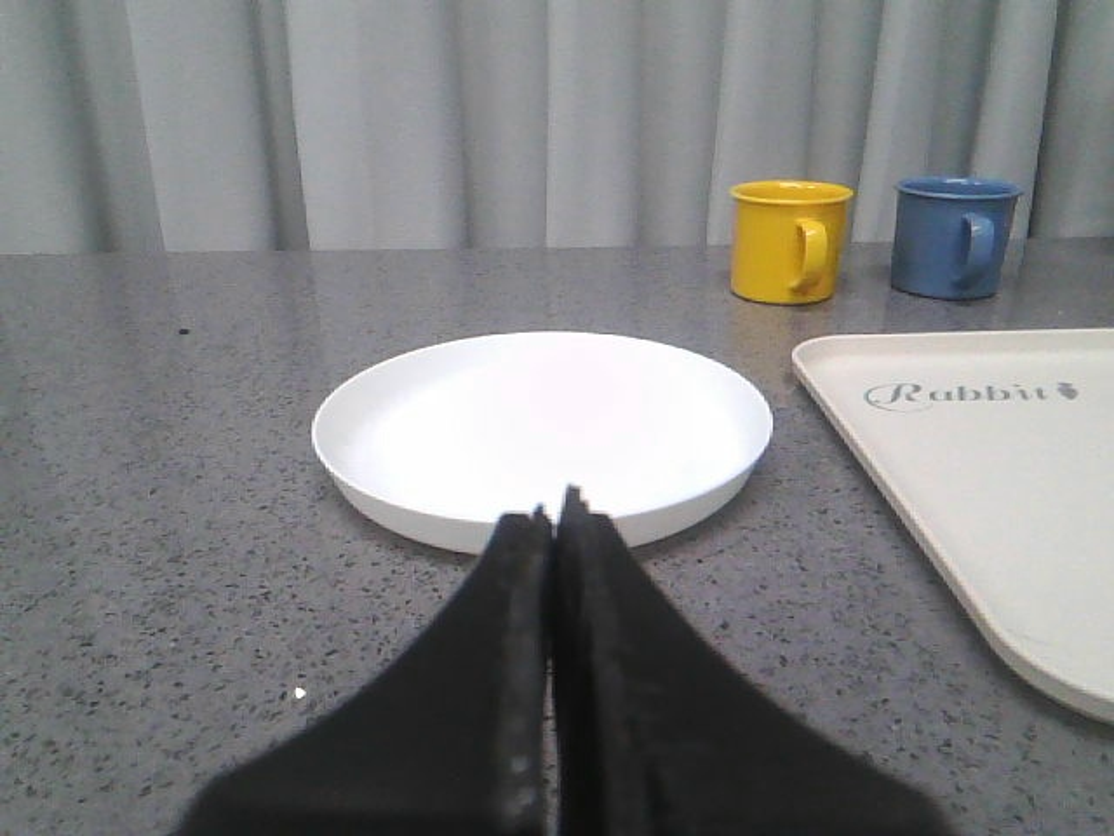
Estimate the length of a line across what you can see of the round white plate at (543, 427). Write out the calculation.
Actual size ≈ 17.3 cm
Edge pixels: (315, 453), (773, 429)
Size in the image = √((773 − 315)² + (453 − 429)²) = 459 px
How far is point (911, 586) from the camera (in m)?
0.269
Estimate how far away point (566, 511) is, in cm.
12.4
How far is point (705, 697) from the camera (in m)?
0.074
